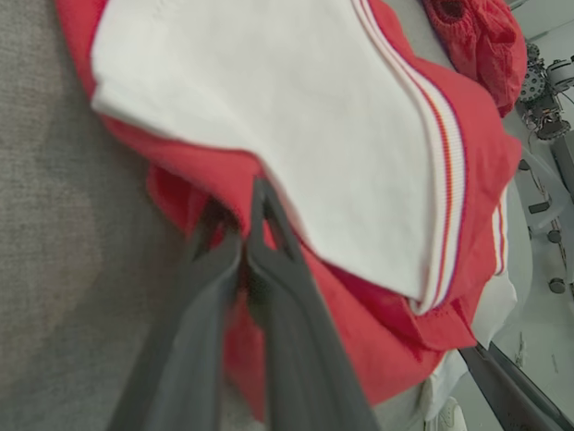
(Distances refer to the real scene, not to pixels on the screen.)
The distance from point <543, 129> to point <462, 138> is 2860 mm.
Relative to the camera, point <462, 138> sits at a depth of 150 mm.
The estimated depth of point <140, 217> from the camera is 114 mm.
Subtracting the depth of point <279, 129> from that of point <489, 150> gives 46 mm.
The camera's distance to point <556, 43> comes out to 2998 mm.
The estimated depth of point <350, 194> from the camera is 130 mm.
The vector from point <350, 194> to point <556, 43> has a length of 3514 mm.
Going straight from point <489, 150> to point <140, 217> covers 122 mm.
